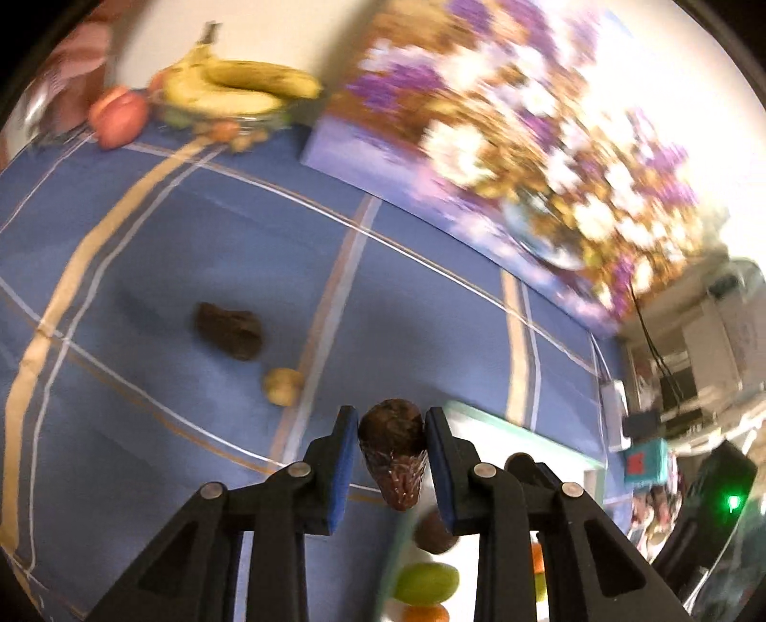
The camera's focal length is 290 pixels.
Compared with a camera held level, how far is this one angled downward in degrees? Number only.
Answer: 53
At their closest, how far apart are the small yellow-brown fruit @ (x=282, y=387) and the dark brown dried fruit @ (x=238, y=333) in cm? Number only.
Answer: 1.4
